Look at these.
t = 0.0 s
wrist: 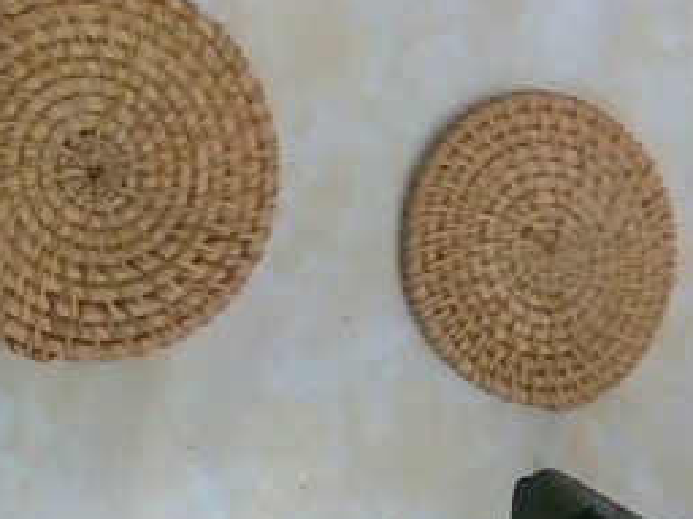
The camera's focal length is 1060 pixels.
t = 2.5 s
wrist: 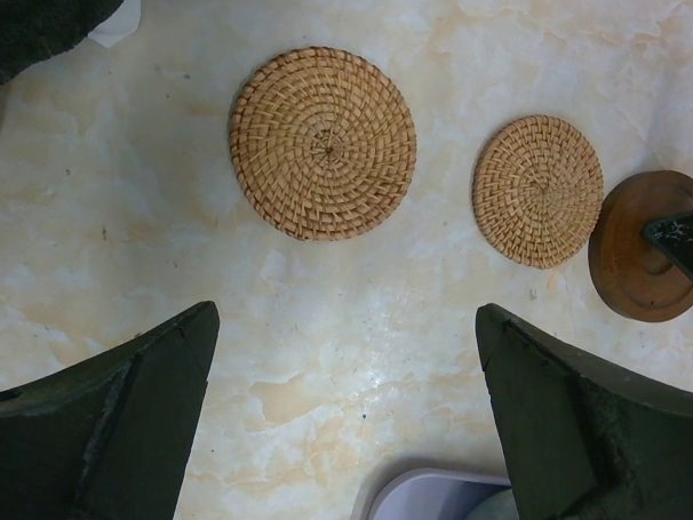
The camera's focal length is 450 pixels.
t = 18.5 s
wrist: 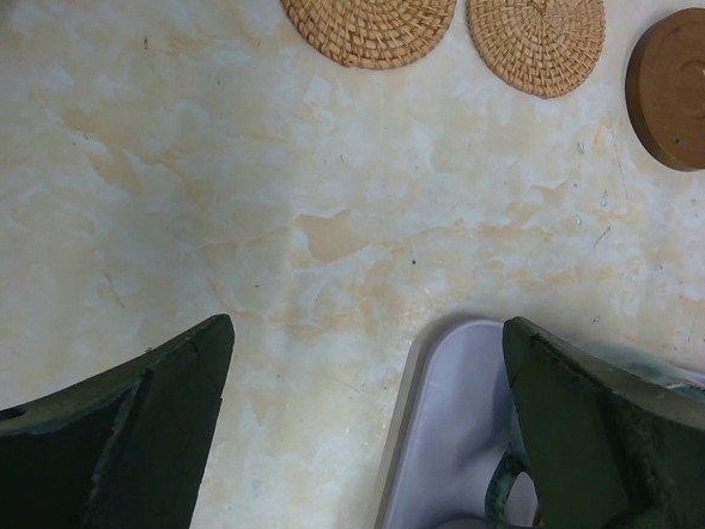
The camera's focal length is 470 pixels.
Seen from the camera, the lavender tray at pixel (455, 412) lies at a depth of 27.8cm.
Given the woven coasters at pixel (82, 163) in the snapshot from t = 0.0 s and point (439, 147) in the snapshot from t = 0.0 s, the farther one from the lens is point (439, 147) in the snapshot from t = 0.0 s.
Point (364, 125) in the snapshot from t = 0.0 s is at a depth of 32.2cm.
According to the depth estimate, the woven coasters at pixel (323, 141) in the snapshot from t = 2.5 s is 24.8cm from the camera.
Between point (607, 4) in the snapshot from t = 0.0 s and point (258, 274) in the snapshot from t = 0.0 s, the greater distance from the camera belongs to point (607, 4) in the snapshot from t = 0.0 s.
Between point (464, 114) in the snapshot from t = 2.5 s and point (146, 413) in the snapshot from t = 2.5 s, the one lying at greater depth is point (464, 114) in the snapshot from t = 2.5 s.
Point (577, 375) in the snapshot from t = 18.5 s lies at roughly 9.4cm from the camera.
